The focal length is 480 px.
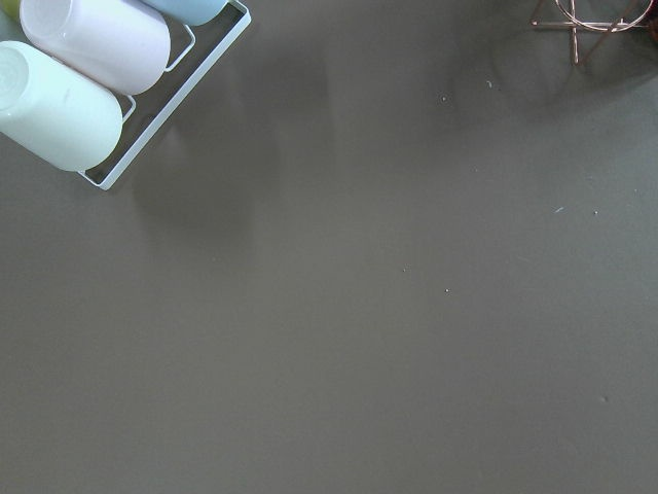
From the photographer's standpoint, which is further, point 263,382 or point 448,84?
point 448,84

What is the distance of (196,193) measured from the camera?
1.508 ft

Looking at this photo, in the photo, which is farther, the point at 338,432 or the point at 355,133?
the point at 355,133

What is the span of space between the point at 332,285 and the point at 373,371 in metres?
0.084

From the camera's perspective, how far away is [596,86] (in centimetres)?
45.4

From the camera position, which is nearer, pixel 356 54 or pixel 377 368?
pixel 377 368

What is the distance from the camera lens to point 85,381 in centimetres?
43.8

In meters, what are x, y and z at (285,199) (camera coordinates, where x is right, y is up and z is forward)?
(-0.042, 0.048, 0.454)

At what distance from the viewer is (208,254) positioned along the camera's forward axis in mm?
450

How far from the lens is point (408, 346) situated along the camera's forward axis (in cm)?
42.7

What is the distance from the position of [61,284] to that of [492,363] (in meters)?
0.406

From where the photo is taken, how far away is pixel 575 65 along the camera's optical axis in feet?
1.503

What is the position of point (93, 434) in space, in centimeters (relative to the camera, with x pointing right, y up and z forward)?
(-21.3, -16.7, 43.0)

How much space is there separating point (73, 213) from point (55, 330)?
4.43 inches

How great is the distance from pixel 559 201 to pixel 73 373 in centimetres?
47.5

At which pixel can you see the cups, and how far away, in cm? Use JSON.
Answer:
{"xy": [62, 103], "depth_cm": 32.8}

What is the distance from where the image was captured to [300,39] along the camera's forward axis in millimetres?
478

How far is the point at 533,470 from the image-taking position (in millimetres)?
406
